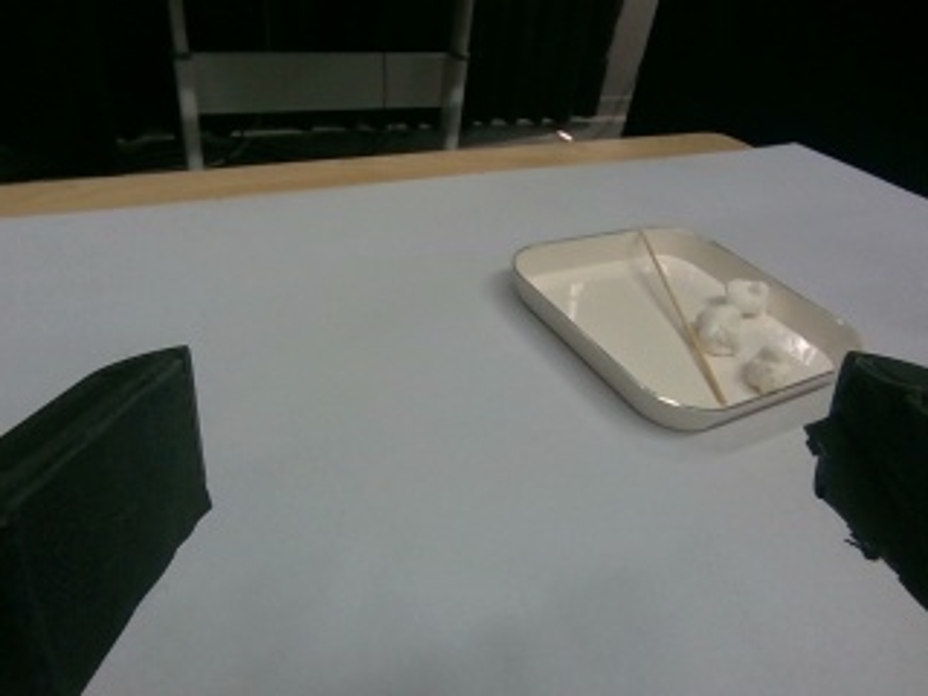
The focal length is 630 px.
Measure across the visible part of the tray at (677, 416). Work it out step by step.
Real span ≈ 15.8 cm
Edge pixels: (539, 244), (794, 398)
Span in pixels = √((794 − 539)² + (398 − 244)²) = 298 px
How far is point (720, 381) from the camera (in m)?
0.314
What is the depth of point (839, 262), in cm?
44.5
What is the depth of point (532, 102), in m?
2.532
